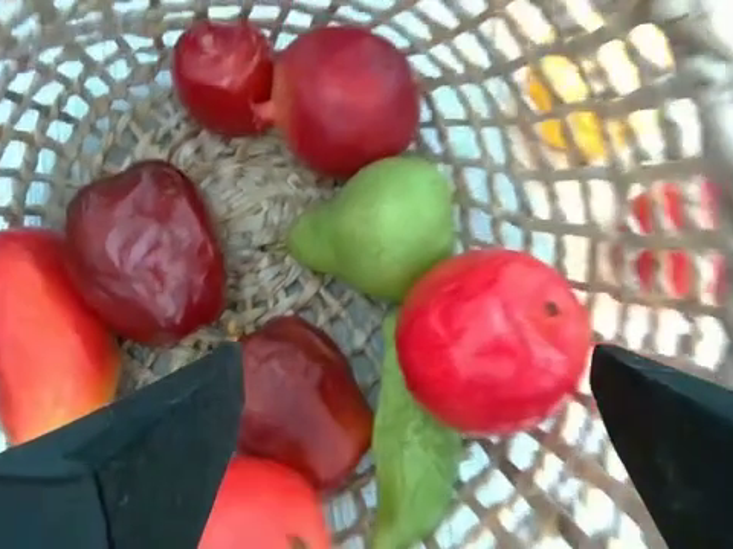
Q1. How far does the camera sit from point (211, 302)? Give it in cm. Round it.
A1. 25

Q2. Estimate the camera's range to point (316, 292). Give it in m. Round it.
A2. 0.29

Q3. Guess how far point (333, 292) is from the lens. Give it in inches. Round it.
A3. 12

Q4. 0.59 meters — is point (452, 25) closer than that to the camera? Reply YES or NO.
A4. YES

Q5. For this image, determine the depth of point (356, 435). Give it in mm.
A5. 226

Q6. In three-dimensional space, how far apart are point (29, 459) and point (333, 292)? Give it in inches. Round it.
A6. 9

